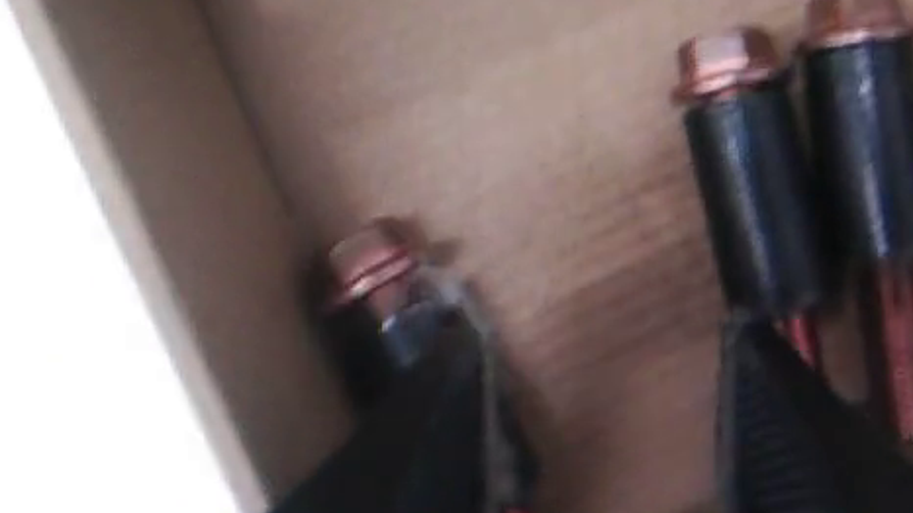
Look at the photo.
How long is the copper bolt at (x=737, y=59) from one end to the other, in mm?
Around 15 mm.

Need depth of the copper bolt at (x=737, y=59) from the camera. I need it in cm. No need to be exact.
Around 15 cm.

